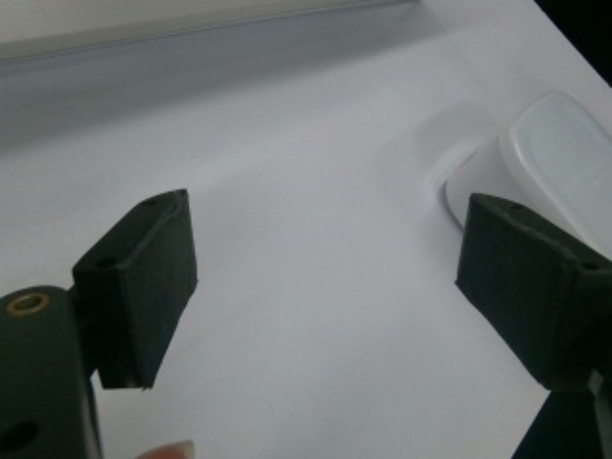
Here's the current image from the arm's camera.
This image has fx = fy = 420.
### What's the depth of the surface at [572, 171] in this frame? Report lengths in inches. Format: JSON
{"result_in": 9.6}

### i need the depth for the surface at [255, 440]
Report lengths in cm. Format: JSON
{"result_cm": 16.6}

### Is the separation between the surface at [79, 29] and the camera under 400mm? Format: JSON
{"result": true}

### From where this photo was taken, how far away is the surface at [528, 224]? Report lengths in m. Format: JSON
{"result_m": 0.088}

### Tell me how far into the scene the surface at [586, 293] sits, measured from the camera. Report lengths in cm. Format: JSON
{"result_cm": 7.4}

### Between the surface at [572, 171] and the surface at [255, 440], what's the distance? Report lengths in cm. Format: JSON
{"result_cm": 22.7}

